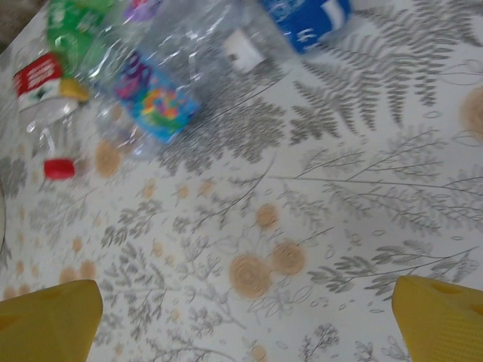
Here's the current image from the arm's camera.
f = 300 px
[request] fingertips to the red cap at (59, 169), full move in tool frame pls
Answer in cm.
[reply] 21.2 cm to the left, 5.9 cm down, 24.3 cm forward
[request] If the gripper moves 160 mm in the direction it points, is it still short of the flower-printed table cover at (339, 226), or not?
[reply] no
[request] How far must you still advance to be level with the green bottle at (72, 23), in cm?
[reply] ~27.9 cm
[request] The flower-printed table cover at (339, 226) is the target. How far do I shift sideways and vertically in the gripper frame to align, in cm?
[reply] 7.4 cm to the right, 5.6 cm down
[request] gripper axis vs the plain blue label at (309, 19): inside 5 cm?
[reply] no
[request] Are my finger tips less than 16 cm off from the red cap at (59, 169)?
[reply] no
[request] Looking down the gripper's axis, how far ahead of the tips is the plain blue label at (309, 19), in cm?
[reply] ~15.0 cm
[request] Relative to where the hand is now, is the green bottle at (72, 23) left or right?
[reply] left
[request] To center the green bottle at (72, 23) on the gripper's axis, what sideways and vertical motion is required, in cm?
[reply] 17.9 cm to the left, 9.3 cm up
